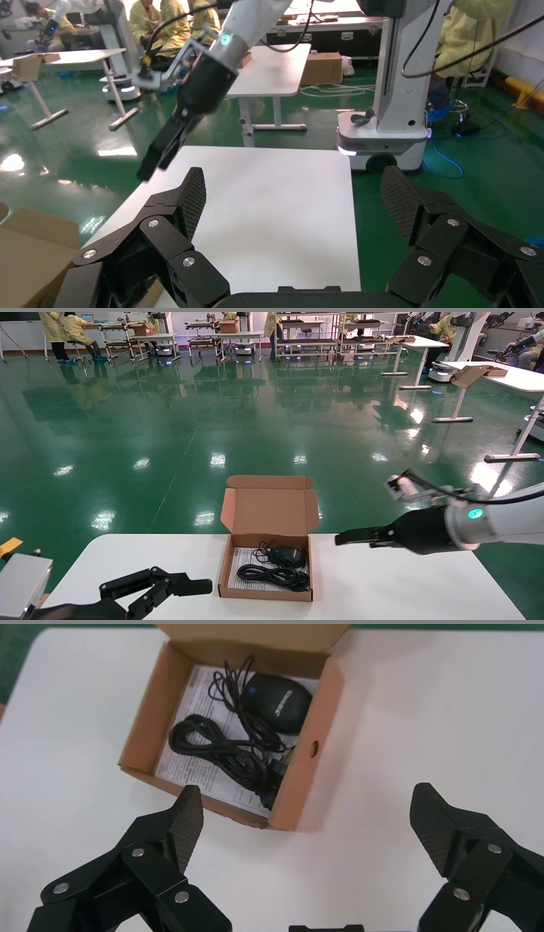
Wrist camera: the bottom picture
**Question:** please estimate depth for the black adapter @ x=276, y=703
(1) 35.3 cm
(2) 55.3 cm
(3) 135.2 cm
(4) 86.4 cm
**Answer:** (1)

**Question:** What is the depth separation between the spot at pixel x=387, y=907 and the spot at pixel x=9, y=847, the farther of the two?
(1) 55.8 cm
(2) 28.4 cm
**Answer:** (2)

**Question:** Give me the range from the camera to the spot at pixel x=187, y=679.
(1) 85.8 cm
(2) 46.4 cm
**Answer:** (2)

**Question:** Depth reading at the white printed sheet @ x=185, y=766?
(1) 88.7 cm
(2) 21.4 cm
(3) 10.5 cm
(4) 43.5 cm
**Answer:** (4)

**Question:** Measure how far the black adapter @ x=276, y=703 and the white printed sheet @ x=185, y=766 are from each other.
(1) 15.7 cm
(2) 10.3 cm
**Answer:** (1)

**Question:** Depth estimate for the spot at pixel x=55, y=790, please.
(1) 12.7 cm
(2) 26.5 cm
(3) 55.6 cm
(4) 116.5 cm
**Answer:** (3)

**Question:** Which is at a greater distance from the camera, the spot at pixel x=131, y=794 or the spot at pixel x=390, y=782?
(1) the spot at pixel x=131, y=794
(2) the spot at pixel x=390, y=782
**Answer:** (1)

